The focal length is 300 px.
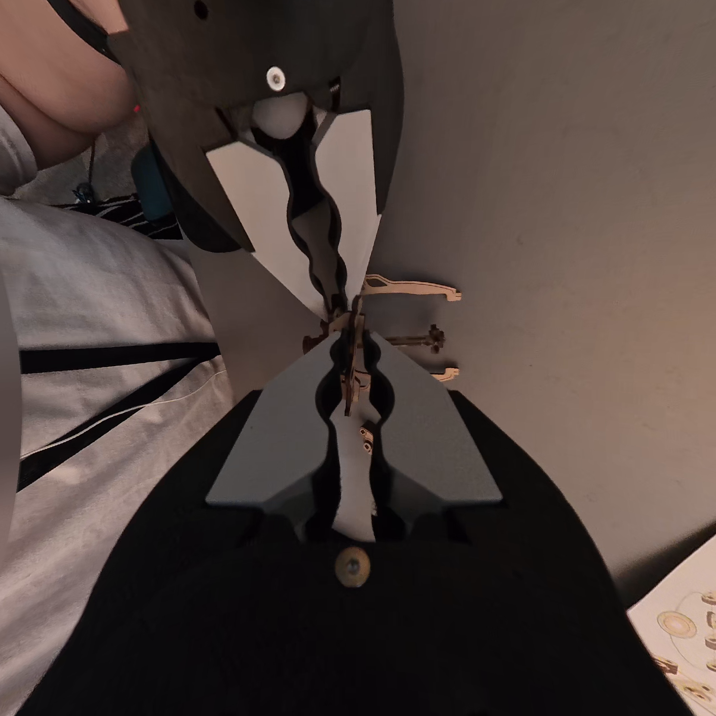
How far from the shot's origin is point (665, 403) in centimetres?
14.4

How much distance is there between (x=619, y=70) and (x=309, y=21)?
0.402 ft

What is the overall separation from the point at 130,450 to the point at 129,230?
203 millimetres

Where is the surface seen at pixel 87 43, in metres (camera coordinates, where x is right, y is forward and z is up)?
(-0.169, 0.188, 0.196)

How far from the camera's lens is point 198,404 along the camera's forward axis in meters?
0.295

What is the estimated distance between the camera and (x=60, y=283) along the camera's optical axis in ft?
0.726

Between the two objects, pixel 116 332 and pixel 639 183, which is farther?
pixel 116 332

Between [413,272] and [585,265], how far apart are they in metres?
0.086

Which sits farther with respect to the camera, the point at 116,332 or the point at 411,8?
the point at 116,332

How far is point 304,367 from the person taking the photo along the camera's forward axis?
106 mm

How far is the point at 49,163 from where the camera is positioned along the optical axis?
0.908 feet

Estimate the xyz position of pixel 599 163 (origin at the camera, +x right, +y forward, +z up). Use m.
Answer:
(0.105, 0.130, 0.085)

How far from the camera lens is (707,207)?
4.67 inches

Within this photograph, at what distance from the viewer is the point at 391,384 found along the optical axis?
0.098 meters

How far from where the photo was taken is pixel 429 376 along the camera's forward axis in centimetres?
10.1

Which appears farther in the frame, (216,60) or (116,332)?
(116,332)

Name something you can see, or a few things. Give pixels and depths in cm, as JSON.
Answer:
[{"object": "printed parts sheet", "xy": [682, 635], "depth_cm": 16.1}]

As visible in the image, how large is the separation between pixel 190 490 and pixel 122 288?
0.259 meters
